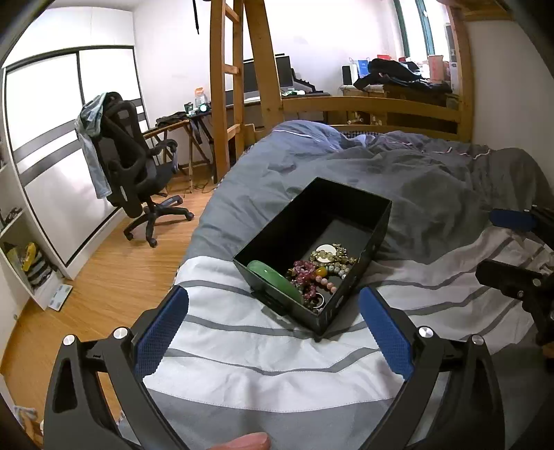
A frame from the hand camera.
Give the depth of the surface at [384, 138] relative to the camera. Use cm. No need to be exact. About 58 cm
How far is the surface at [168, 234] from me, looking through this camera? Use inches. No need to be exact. About 56 in
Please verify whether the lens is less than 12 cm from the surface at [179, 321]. Yes
